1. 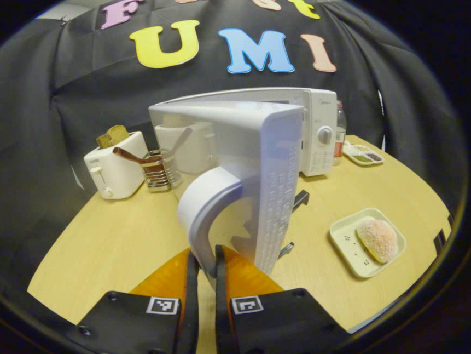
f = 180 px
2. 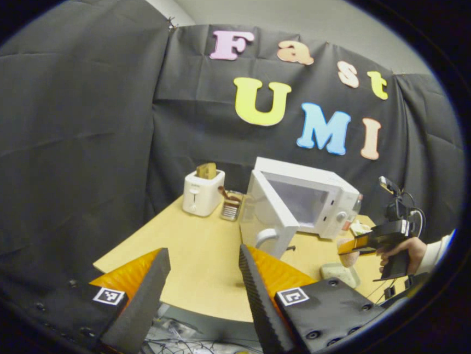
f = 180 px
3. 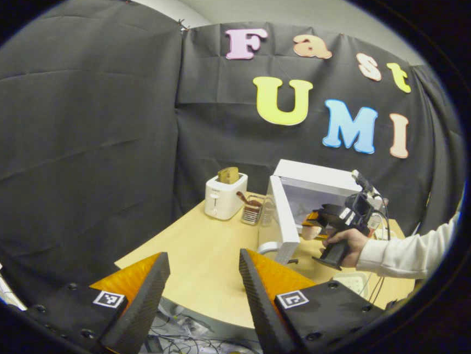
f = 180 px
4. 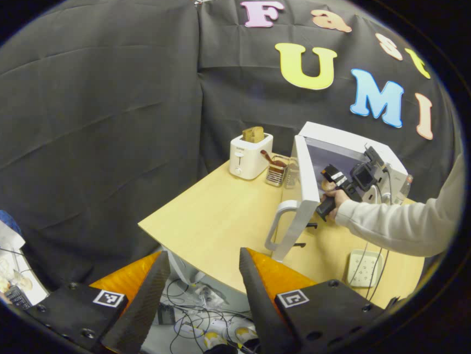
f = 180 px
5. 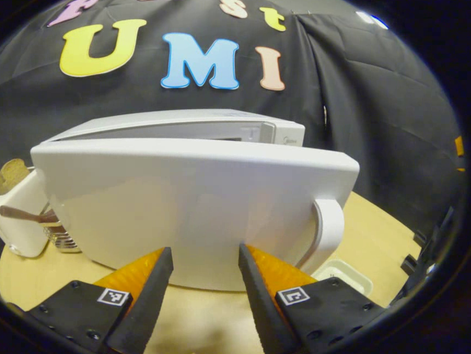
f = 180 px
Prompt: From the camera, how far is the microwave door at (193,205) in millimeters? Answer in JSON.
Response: {"result_mm": 130}

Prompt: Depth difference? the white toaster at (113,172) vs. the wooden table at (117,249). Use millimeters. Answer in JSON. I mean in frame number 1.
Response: {"result_mm": 117}

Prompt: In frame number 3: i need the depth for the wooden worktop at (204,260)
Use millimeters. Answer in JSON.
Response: {"result_mm": 500}

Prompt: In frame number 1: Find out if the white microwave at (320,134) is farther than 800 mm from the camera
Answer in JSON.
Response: {"result": false}

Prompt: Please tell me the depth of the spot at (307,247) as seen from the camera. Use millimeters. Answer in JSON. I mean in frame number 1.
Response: {"result_mm": 273}

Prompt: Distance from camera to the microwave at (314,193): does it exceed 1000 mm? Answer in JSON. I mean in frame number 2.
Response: {"result": false}

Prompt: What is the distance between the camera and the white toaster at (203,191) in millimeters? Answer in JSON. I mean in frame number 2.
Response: {"result_mm": 679}

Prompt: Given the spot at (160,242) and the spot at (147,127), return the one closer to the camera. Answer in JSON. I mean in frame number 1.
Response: {"result": "spot at (160,242)"}

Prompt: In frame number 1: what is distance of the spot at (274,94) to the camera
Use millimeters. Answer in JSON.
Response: {"result_mm": 345}

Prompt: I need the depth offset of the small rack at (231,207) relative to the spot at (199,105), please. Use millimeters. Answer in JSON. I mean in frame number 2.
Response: {"result_mm": -239}

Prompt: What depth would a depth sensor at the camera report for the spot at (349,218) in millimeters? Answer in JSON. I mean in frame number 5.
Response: {"result_mm": 448}

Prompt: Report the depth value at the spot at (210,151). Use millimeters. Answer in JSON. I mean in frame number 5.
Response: {"result_mm": 112}

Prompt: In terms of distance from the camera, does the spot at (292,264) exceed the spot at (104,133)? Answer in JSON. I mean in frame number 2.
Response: {"result": false}

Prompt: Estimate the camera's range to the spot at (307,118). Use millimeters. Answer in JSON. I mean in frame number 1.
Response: {"result_mm": 364}

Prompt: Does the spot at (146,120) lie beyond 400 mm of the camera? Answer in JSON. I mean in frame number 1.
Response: {"result": true}

